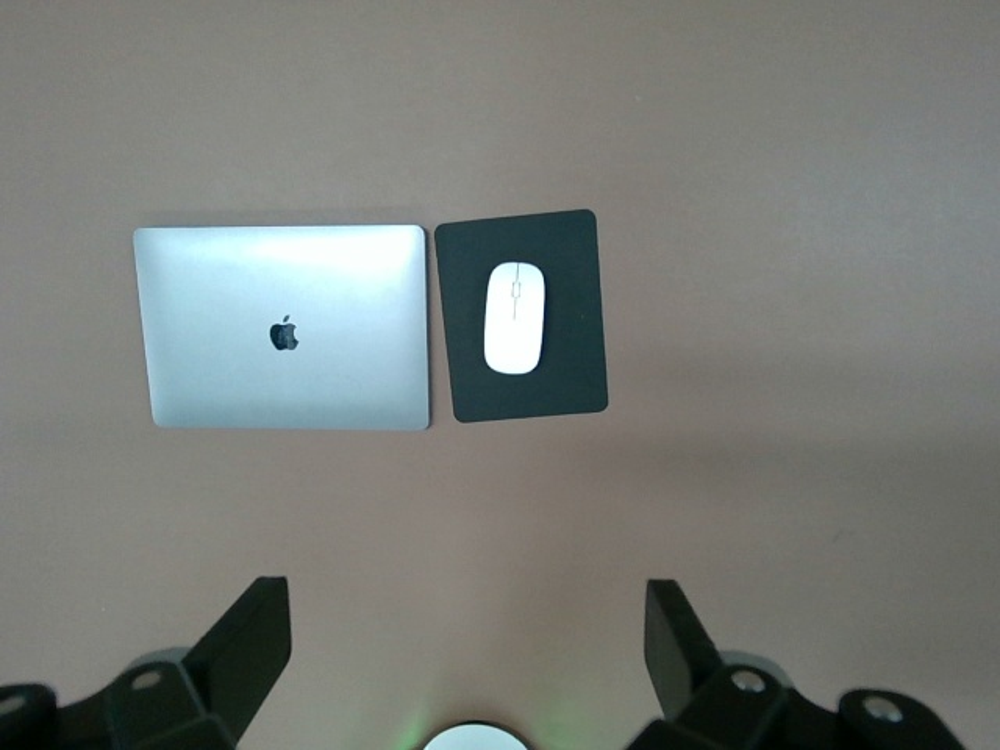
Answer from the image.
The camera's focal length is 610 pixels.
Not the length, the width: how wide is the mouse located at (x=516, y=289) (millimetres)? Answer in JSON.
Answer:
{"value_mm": 58}
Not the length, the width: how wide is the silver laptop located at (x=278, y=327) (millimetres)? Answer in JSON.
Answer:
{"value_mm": 210}
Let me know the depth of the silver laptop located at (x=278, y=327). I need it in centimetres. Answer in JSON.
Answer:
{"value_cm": 63.1}
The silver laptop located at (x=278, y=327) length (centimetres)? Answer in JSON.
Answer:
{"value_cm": 30.4}
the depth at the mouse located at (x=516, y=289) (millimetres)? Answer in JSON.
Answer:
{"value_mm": 608}
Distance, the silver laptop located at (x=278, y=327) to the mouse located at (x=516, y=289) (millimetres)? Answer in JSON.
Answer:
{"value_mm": 251}
